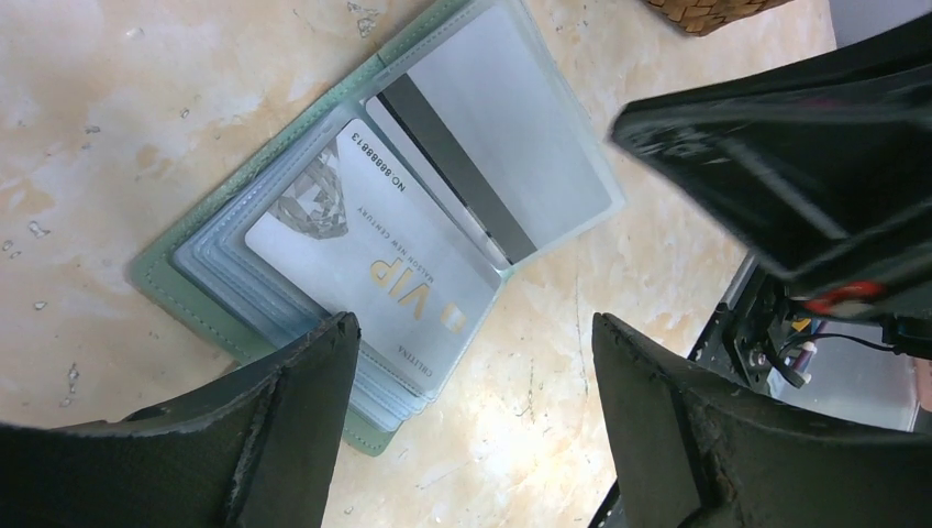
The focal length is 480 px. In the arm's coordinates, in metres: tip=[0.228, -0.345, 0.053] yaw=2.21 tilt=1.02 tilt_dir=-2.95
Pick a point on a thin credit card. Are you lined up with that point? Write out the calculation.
Thin credit card: pixel (357, 237)
Spot straight below the gripper: (428, 317)
Offset right in the picture ≈ -0.028 m
Offset up in the picture ≈ 0.028 m
Picture right, in the arm's axes = (cos(yaw), sin(yaw)) = (cos(2.21), sin(2.21)) = (-0.597, 0.803)
Picture up, in the arm's axes = (-sin(yaw), cos(yaw)) = (-0.803, -0.597)
Move = offset right · picture right + offset up · picture up = -0.028 · (-0.597, 0.803) + 0.028 · (-0.803, -0.597) = (-0.006, -0.039) m
New position = tip + move = (0.228, -0.345) + (-0.006, -0.039) = (0.222, -0.384) m
Length of the move = √((-0.006)² + (-0.039)²) = 0.039 m
Lined up (within 0.02 m)? 0.039 ≥ 0.02, so no
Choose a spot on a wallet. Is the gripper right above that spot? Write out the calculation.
Wallet: pixel (435, 173)
Spot straight below the gripper: (428, 317)
Offset right in the picture ≈ 0.002 m
Offset up in the picture ≈ 0.052 m
Picture right, in the arm's axes = (cos(yaw), sin(yaw)) = (cos(2.21), sin(2.21)) = (-0.597, 0.803)
Picture up, in the arm's axes = (-sin(yaw), cos(yaw)) = (-0.803, -0.597)
Move = offset right · picture right + offset up · picture up = 0.002 · (-0.597, 0.803) + 0.052 · (-0.803, -0.597) = (-0.043, -0.029) m
New position = tip + move = (0.228, -0.345) + (-0.043, -0.029) = (0.185, -0.374) m
Length of the move = √((-0.043)² + (-0.029)²) = 0.052 m
Lined up (within 0.02 m)? 0.052 ≥ 0.02, so no
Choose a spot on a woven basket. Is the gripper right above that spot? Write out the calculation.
Woven basket: pixel (703, 22)
Spot straight below the gripper: (428, 317)
Offset right in the picture ≈ 0.179 m
Offset up in the picture ≈ 0.160 m
Picture right, in the arm's axes = (cos(yaw), sin(yaw)) = (cos(2.21), sin(2.21)) = (-0.597, 0.803)
Picture up, in the arm's axes = (-sin(yaw), cos(yaw)) = (-0.803, -0.597)
Move = offset right · picture right + offset up · picture up = 0.179 · (-0.597, 0.803) + 0.160 · (-0.803, -0.597) = (-0.235, 0.048) m
New position = tip + move = (0.228, -0.345) + (-0.235, 0.048) = (-0.007, -0.297) m
Length of the move = √((-0.235)² + 0.048²) = 0.240 m
Lined up (within 0.02 m)? 0.240 ≥ 0.02, so no
